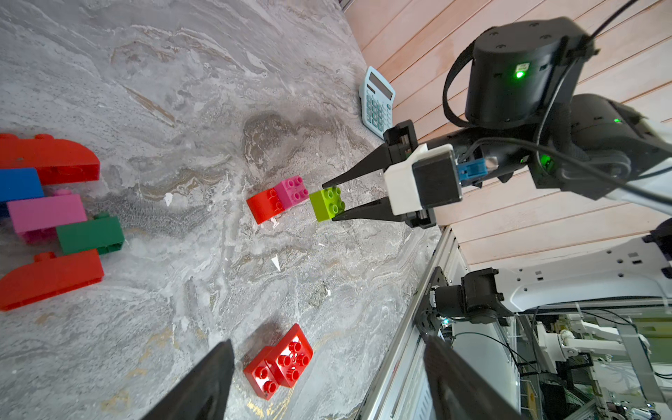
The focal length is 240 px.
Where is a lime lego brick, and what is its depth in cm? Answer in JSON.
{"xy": [327, 203], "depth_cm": 25.2}
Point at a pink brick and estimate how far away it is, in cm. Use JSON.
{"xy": [292, 193], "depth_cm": 29.0}
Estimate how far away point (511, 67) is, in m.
0.170
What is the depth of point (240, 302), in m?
0.248
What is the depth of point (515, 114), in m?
0.188
